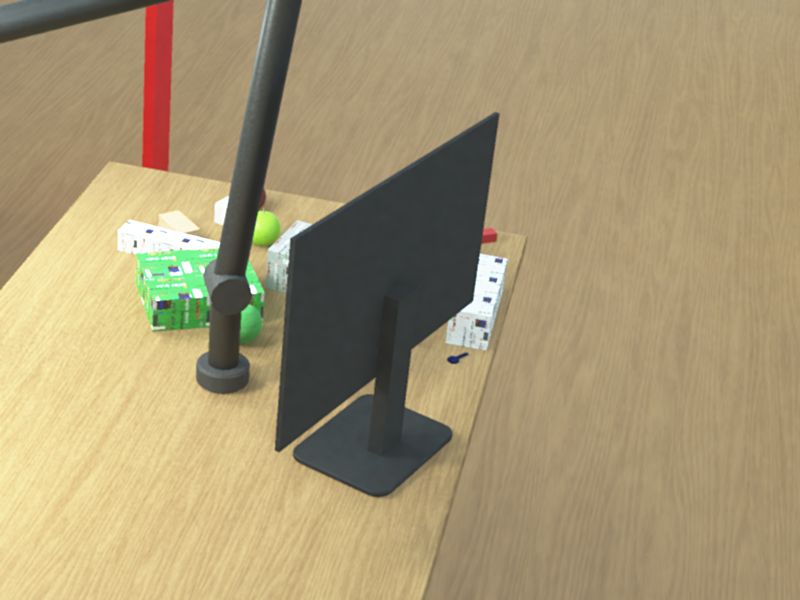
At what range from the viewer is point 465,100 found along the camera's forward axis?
5676mm

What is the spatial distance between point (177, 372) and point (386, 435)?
0.384m

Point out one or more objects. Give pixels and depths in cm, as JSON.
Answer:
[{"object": "box", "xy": [483, 309], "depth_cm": 277.0}]

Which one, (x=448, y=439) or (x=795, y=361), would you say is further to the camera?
(x=795, y=361)

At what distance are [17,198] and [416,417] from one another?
248.9cm

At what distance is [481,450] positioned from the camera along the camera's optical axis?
153.69 inches

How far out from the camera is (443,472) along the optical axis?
8.133 feet

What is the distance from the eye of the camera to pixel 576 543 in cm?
363.6

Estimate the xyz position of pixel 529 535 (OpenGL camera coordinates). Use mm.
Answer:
(284, -516, -3644)

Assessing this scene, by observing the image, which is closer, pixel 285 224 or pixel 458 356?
pixel 458 356

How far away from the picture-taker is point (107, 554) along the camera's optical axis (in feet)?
7.359

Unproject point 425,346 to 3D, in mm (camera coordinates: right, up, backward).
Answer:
(43, -78, -2781)

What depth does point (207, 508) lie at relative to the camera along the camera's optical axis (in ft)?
7.709

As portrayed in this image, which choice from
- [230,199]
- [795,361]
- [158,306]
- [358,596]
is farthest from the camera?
[795,361]

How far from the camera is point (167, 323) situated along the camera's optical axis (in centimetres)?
273.7

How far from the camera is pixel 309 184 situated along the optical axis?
16.441 ft

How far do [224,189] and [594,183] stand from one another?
7.301 ft

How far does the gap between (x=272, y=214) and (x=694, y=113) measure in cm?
307.1
